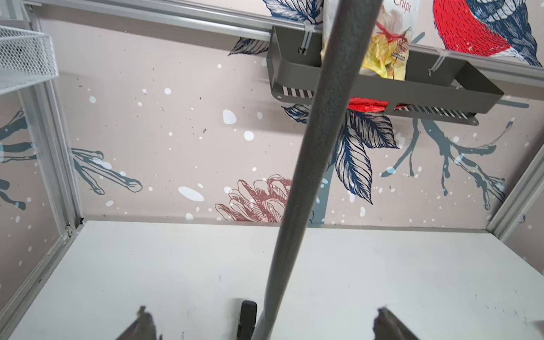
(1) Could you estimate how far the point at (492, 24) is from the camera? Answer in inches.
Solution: 22.6 inches
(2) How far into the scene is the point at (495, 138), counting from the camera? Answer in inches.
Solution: 28.6 inches
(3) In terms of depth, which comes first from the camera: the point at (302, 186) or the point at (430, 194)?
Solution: the point at (302, 186)
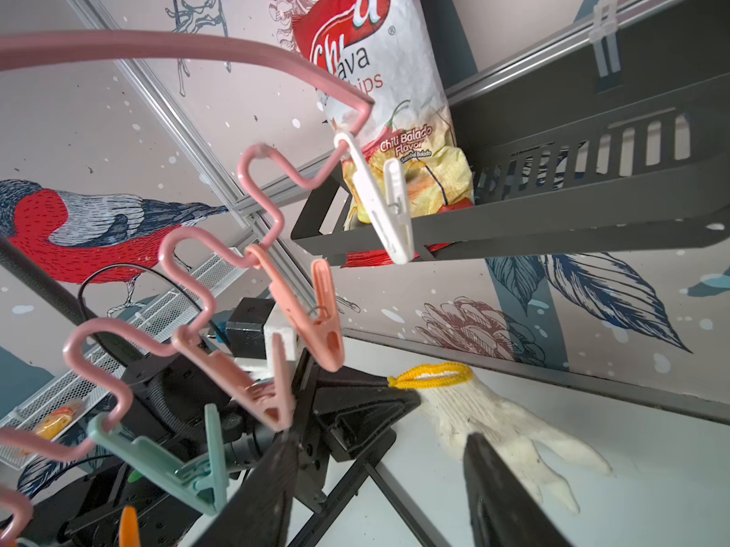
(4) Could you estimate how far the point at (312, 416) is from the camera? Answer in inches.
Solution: 9.1 inches
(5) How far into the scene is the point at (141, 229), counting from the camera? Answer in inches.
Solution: 26.3 inches
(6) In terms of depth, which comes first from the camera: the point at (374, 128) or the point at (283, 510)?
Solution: the point at (283, 510)
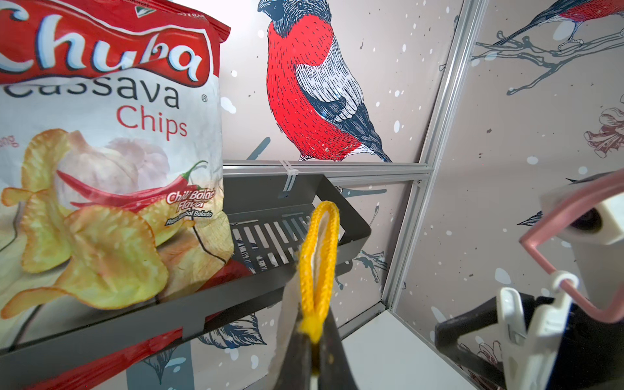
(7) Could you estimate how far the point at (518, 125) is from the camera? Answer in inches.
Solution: 18.3 inches
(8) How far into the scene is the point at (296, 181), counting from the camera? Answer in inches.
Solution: 12.4 inches
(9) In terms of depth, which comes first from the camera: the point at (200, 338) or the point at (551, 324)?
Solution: the point at (551, 324)
